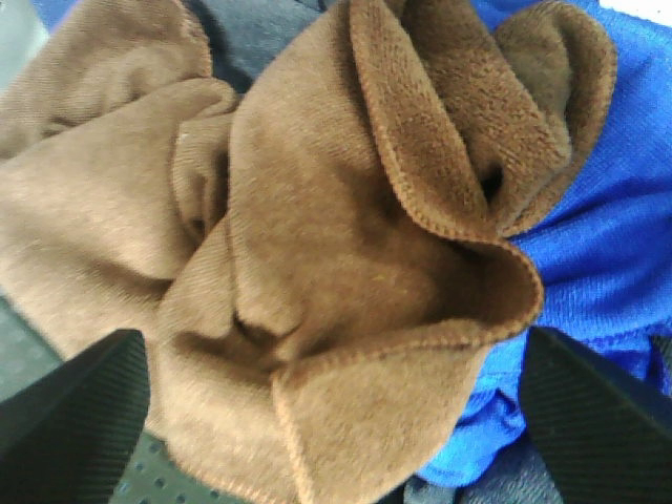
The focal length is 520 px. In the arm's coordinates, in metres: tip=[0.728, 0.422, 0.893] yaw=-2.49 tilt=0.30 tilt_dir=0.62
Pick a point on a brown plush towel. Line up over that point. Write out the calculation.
Brown plush towel: at (315, 252)
Going straight down, the gripper lands at: (374, 283)
Error right in the picture ≈ -0.020 m
Error up in the picture ≈ 0.007 m
Picture right, in the arm's axes = (cos(yaw), sin(yaw)) = (cos(-2.49), sin(-2.49)) = (-0.795, -0.606)
Picture up, in the arm's axes = (-sin(yaw), cos(yaw)) = (0.606, -0.795)
Move = error right × picture right + error up × picture up = -0.020 × (-0.795, -0.606) + 0.007 × (0.606, -0.795) = (0.020, 0.007) m
New position = tip + move = (0.728, 0.422) + (0.020, 0.007) = (0.748, 0.429) m
Distance to move = √(0.020² + 0.007²) = 0.021 m
Lined up to begin with (within 0.02 m)? 0.021 ≥ 0.02, so no
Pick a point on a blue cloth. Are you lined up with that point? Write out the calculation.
Blue cloth: at (609, 230)
Going straight down, the gripper lands at: (374, 283)
Error right in the picture ≈ 0.067 m
Error up in the picture ≈ 0.018 m
Picture right, in the arm's axes = (cos(yaw), sin(yaw)) = (cos(-2.49), sin(-2.49)) = (-0.795, -0.606)
Picture up, in the arm's axes = (-sin(yaw), cos(yaw)) = (0.606, -0.795)
Move = error right × picture right + error up × picture up = 0.067 × (-0.795, -0.606) + 0.018 × (0.606, -0.795) = (-0.042, -0.055) m
New position = tip + move = (0.728, 0.422) + (-0.042, -0.055) = (0.686, 0.367) m
Distance to move = √((-0.042)² + (-0.055)²) = 0.069 m
Lined up (within 0.02 m)? 0.069 ≥ 0.02, so no
